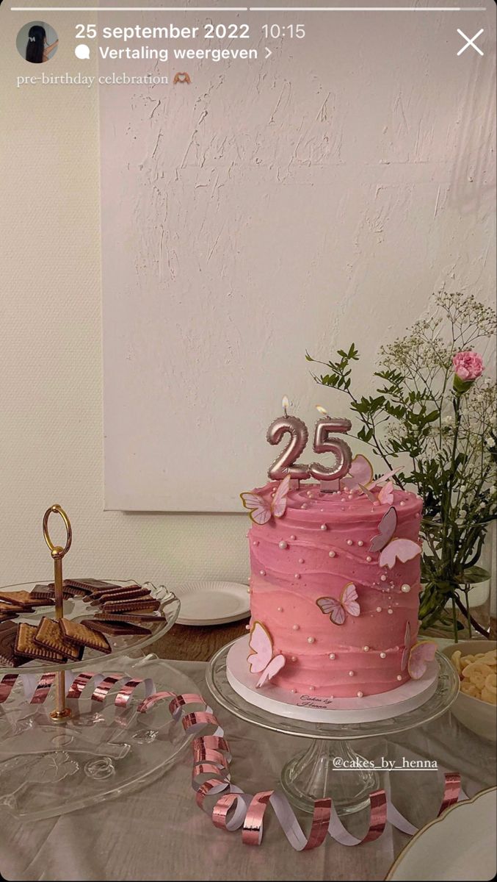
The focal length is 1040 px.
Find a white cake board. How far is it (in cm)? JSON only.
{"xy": [324, 703], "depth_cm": 97.6}
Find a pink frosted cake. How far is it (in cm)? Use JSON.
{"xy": [335, 590], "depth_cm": 99.1}
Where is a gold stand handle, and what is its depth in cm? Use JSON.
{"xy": [59, 603], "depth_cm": 113.3}
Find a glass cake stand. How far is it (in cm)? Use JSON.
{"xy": [331, 740], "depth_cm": 104.1}
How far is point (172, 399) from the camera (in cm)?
157.1
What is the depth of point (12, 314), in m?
1.600
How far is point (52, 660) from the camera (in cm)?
101.5
